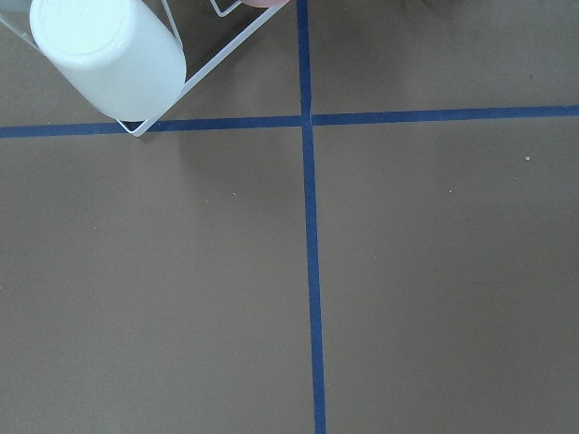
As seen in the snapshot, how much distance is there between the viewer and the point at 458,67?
0.399 meters

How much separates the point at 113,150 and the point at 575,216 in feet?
1.389

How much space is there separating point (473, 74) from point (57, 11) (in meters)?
0.336

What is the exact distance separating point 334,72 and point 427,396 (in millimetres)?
303

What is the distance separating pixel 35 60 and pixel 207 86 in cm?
16.0

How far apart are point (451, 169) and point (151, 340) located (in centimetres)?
31.1

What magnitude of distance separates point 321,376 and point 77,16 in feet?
1.072

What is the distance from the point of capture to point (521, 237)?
39.3 centimetres

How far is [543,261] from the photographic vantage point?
0.393 metres

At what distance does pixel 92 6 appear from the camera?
0.235 metres

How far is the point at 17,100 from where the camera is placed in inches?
15.64

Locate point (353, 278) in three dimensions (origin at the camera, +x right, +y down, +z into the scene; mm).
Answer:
(57, 56, 392)

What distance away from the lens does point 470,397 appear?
389 mm

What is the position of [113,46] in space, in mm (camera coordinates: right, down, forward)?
(-96, -93, 237)

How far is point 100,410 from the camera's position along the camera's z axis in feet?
1.272

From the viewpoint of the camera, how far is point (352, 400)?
1.274 feet

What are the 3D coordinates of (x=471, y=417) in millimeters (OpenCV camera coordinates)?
(163, 180, 388)

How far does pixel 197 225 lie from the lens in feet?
1.291
